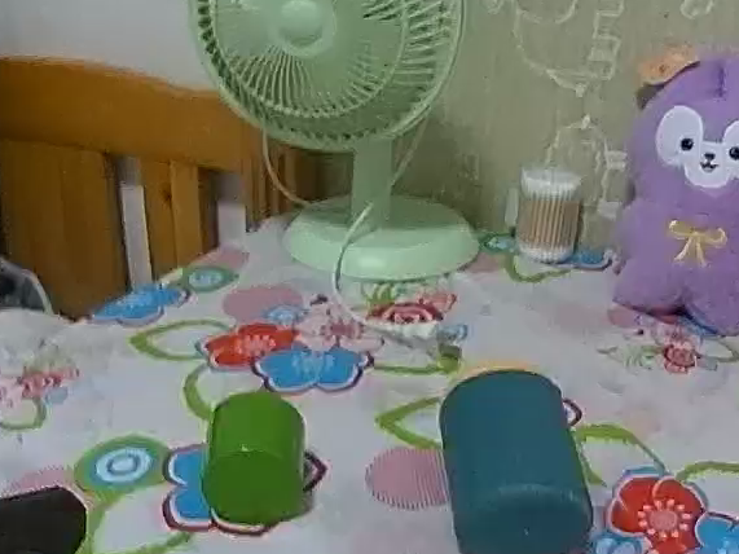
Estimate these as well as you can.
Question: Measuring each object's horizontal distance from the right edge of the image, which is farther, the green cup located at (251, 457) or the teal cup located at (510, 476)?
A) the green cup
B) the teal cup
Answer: A)

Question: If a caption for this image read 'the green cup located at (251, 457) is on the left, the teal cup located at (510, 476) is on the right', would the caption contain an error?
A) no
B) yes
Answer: A)

